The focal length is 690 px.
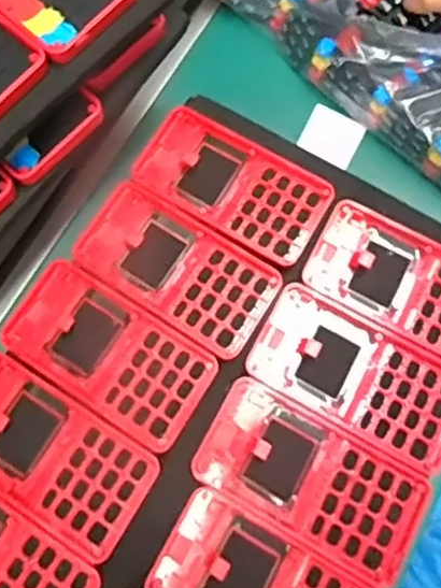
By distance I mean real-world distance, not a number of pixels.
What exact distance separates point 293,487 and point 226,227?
15.6cm

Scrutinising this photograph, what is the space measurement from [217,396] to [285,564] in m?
0.095

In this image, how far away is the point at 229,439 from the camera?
414 millimetres

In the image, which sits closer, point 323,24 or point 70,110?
point 70,110

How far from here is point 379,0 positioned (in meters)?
0.435

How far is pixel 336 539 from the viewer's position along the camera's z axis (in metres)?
0.403

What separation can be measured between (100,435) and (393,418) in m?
0.168

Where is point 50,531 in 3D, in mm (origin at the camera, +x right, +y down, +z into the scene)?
(-92, 126, 406)

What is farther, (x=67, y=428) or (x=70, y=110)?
(x=67, y=428)

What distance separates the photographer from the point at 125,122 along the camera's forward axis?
508mm

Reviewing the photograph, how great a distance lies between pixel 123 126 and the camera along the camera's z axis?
1.666ft

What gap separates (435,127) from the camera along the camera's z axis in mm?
444

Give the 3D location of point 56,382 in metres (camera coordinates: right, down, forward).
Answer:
(-0.095, 0.049, 0.418)

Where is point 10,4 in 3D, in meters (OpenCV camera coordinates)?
(-0.107, -0.146, 0.335)

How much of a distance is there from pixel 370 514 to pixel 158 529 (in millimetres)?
117

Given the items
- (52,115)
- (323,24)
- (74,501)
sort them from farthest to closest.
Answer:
(323,24) > (74,501) > (52,115)

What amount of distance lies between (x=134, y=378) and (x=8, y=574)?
119 millimetres

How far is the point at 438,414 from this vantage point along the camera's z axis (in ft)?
1.361

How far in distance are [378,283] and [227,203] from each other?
0.351 ft

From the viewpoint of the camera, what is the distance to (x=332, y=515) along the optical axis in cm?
40.6

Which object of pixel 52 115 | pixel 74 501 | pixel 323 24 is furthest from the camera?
pixel 323 24

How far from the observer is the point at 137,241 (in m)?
0.433
